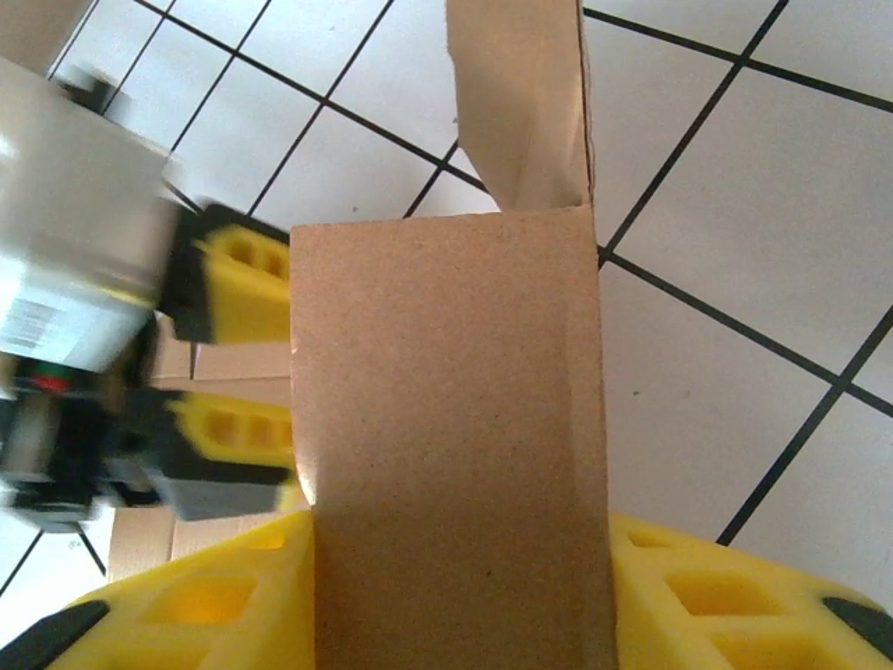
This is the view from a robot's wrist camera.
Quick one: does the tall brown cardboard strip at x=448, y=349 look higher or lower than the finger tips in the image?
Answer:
In the image, the tall brown cardboard strip at x=448, y=349 appears higher than the finger tips.
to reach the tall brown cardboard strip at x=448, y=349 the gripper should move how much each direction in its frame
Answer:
The tall brown cardboard strip at x=448, y=349 is 2mm left, 33mm up and 7mm forward.
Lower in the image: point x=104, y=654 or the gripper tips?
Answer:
Point x=104, y=654 is lower in the image.
